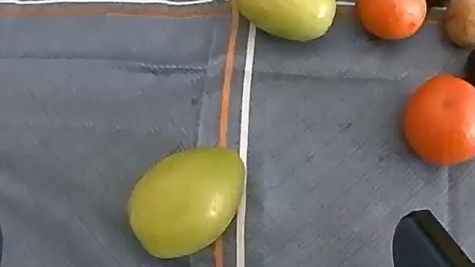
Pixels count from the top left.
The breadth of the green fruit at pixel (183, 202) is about fifty-one millimetres.
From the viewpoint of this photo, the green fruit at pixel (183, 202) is one hundred seventy-one millimetres away.
